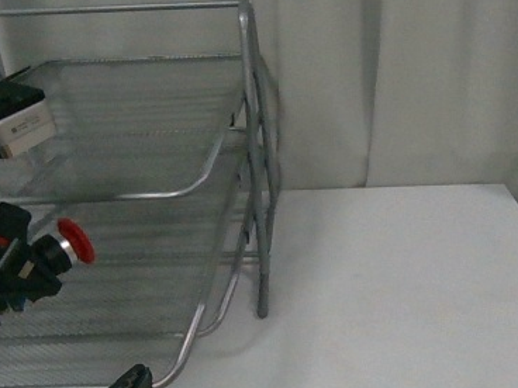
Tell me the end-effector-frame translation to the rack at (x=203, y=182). 88 mm left, 94 mm down, 292 mm forward.
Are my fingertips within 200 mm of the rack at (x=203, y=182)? No.
